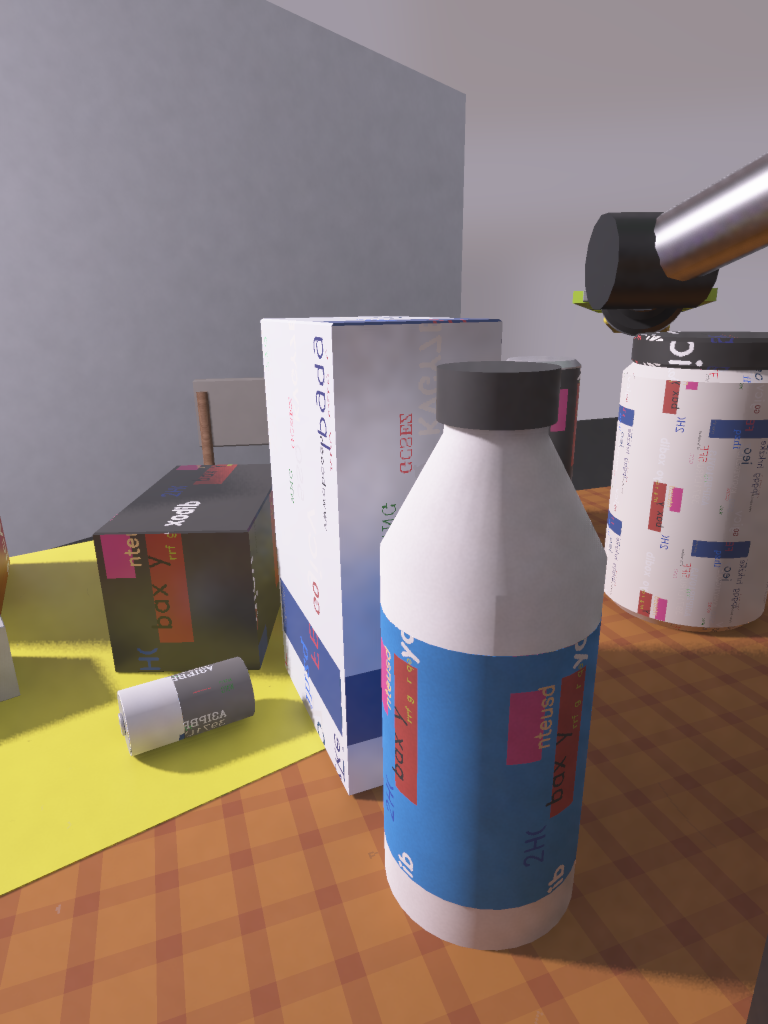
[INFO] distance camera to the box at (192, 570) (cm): 29.1
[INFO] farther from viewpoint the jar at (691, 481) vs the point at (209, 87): point at (209, 87)
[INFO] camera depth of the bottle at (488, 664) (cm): 14.6
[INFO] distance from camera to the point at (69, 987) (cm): 16.6
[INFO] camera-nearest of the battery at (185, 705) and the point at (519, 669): point at (519, 669)
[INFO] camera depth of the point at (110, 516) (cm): 303.1
